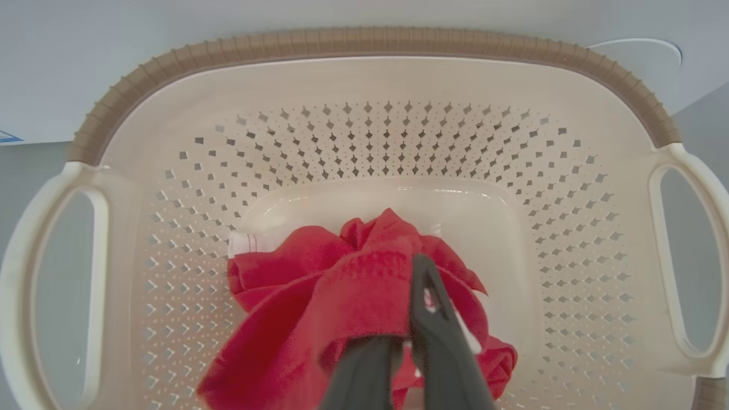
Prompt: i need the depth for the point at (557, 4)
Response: It's 19.6 cm away.

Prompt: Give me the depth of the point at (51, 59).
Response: Roughly 19.6 cm from the viewpoint.

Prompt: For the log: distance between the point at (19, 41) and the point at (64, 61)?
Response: Looks like 1.9 cm.

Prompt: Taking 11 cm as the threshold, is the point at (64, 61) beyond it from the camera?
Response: yes

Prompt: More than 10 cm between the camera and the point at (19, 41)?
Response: yes

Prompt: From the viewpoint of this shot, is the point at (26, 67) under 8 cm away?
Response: no

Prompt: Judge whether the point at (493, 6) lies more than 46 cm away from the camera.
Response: no

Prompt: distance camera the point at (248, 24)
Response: Its depth is about 19.6 cm.

